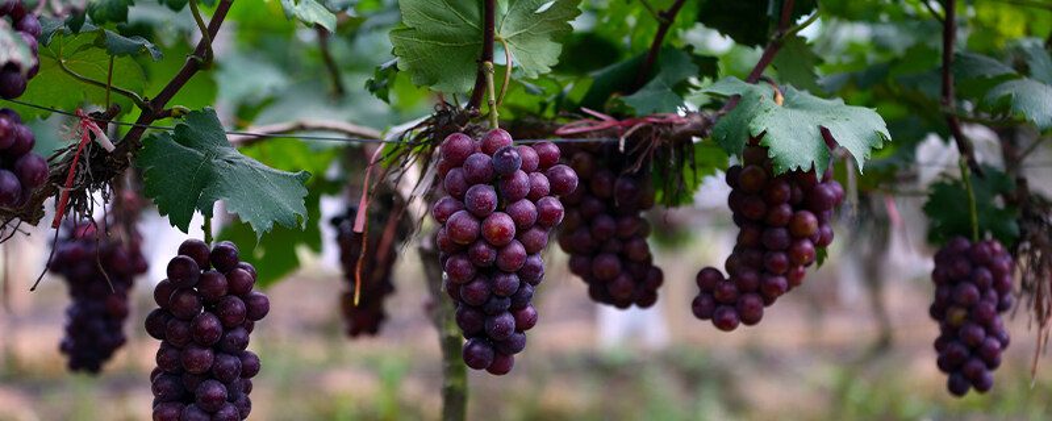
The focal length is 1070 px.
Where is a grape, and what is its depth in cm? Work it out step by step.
Location: (496, 237)
Edges: (485, 369), (504, 132)
Size in pixels = √((504 - 485)² + (369 - 132)²) = 238 px
True size ≈ 15.9 cm
Depth = focal length × true size / size in pixels = 1070 × 15.9 / 238 = 71.5 cm
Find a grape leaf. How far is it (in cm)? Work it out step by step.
Location: (796, 125)
Edges: (704, 91), (889, 140)
Size in pixels = √((889 - 704)² + (140 - 91)²) = 191 px
True size ≈ 14.4 cm
Depth = focal length × true size / size in pixels = 1070 × 14.4 / 191 = 80.7 cm
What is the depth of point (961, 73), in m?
1.039
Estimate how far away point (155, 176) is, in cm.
73.1
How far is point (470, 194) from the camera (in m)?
0.713
